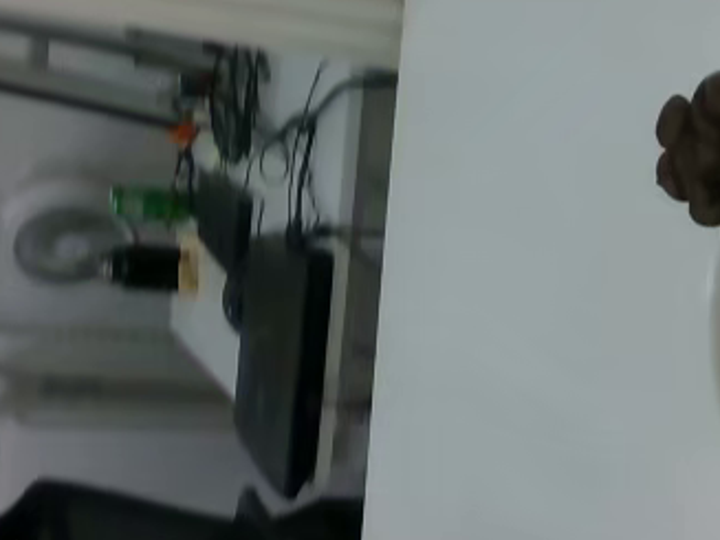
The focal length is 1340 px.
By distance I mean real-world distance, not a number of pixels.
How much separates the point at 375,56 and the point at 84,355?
1.936 meters

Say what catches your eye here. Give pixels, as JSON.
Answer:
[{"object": "beans", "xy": [718, 157]}]

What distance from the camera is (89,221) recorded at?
259.3 cm

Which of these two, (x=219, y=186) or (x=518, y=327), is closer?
(x=518, y=327)

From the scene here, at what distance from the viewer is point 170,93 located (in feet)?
7.047

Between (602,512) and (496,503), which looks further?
(496,503)

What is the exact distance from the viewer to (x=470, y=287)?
0.710 meters

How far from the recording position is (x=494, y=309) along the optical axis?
671 millimetres

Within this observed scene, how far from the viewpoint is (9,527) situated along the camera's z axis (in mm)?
1689

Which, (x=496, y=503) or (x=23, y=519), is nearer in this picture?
(x=496, y=503)

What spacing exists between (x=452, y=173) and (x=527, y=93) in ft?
0.364

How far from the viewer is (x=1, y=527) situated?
1.682 meters

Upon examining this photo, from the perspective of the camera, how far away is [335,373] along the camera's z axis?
4.362 feet

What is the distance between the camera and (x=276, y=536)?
5.604ft

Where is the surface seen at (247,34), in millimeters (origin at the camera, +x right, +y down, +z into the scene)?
(-73, -155, 885)

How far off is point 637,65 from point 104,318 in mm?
2285

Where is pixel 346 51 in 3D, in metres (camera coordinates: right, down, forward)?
(-0.009, -0.147, 0.900)

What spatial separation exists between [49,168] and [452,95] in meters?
1.983
